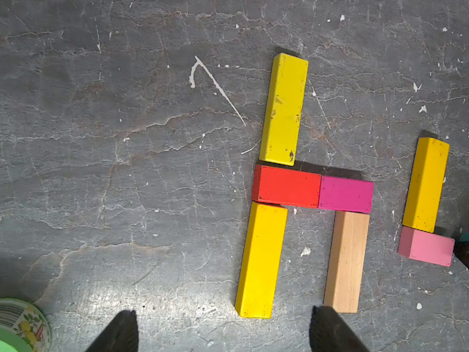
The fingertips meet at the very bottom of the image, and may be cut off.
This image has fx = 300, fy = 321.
### The gripper tips — how far from the short yellow block seen at (433, 151)? Roughly is fine. Answer in a sentence.
That's about 31 cm.

### would 28 cm of forward travel leave the gripper short of the short pink block seen at (424, 246)
Reply YES or NO.
NO

### Which way is the short pink block seen at (424, 246) from the gripper, left or right? Tell me briefly.
Going by the photo, right.

